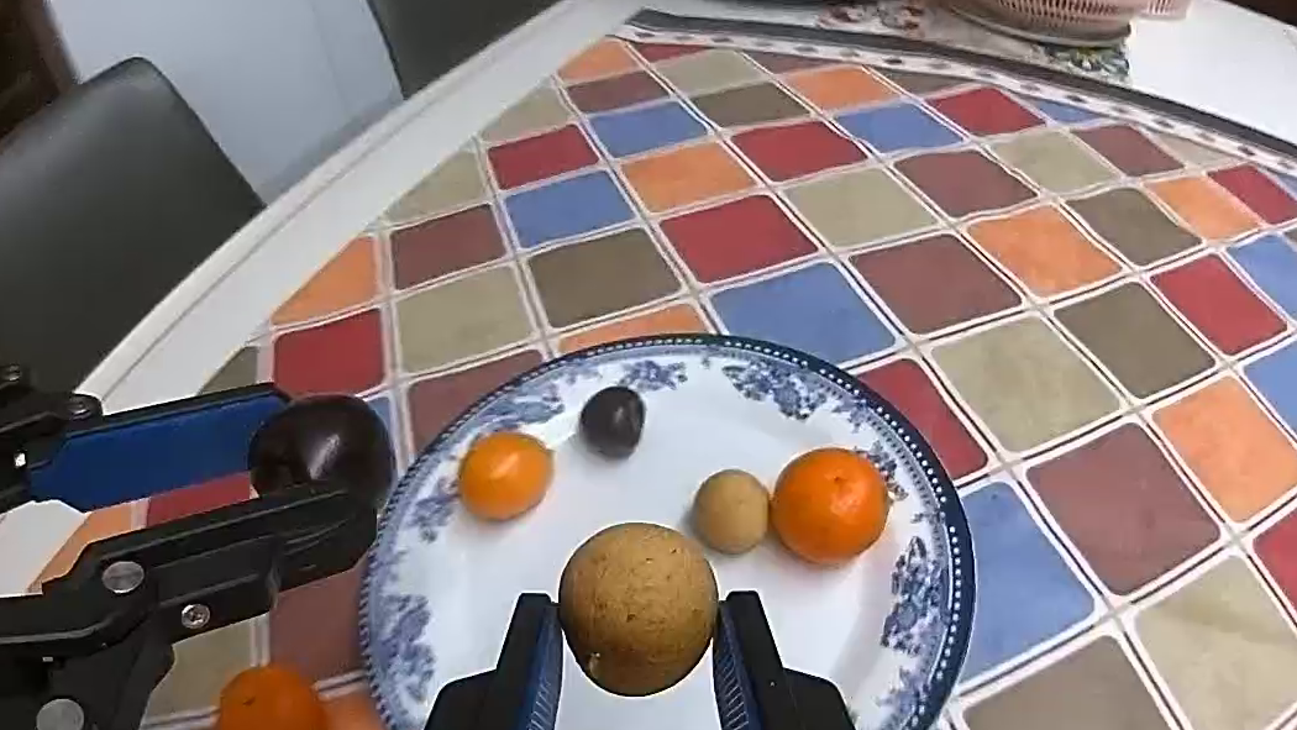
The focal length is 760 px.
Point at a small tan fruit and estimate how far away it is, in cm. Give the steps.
Pixel: (731, 509)
Endpoints: (729, 555), (732, 470)
Size in pixels = √((732 − 729)² + (555 − 470)²) = 85 px
Real size ≈ 3.0 cm
Depth = focal length × real size ÷ size in pixels = 760 × 3.0 ÷ 85 = 26.8 cm
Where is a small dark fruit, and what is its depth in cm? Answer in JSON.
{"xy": [614, 420], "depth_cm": 29.4}
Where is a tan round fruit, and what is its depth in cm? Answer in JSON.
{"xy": [639, 608], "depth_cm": 10.4}
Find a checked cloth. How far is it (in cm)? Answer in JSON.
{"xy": [1182, 451], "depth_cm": 26.5}
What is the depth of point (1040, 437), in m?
0.28
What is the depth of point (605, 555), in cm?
11.1
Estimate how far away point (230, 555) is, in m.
0.11
